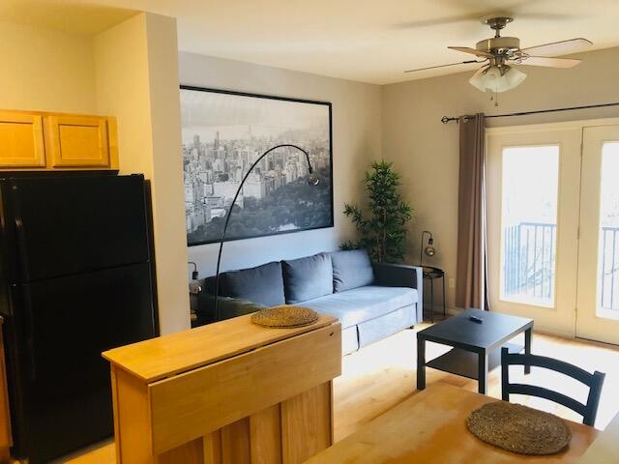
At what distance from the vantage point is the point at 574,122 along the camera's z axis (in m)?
4.55

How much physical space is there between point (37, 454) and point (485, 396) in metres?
2.40

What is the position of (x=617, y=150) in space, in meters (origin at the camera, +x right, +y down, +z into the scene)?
(2.62, -0.70, 4.38)

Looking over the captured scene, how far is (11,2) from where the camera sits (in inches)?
112

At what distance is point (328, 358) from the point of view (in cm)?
252

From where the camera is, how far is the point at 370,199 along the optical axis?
5914mm

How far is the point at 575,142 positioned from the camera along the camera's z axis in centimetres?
458

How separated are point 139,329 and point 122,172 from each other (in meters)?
1.05

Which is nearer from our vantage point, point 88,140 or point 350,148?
point 88,140

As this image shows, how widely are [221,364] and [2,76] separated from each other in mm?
2374

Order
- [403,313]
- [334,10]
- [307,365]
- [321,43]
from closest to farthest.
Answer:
[307,365], [334,10], [321,43], [403,313]

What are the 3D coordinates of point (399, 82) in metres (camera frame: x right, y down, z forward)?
(1.02, -1.69, 5.82)

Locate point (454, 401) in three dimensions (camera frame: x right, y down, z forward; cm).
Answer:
(50, 59, 179)

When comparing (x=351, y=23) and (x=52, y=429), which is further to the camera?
(x=351, y=23)

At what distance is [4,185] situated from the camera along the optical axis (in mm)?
2625

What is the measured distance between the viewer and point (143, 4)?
2.94 meters

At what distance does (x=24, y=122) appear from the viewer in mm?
2953

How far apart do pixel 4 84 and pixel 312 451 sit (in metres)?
2.81

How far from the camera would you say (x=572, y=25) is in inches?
143

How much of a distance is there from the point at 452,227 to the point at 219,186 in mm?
2604

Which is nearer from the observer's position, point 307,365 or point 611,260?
point 307,365

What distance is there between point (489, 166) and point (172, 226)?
10.9 feet

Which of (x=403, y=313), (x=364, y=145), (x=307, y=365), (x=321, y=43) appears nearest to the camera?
(x=307, y=365)
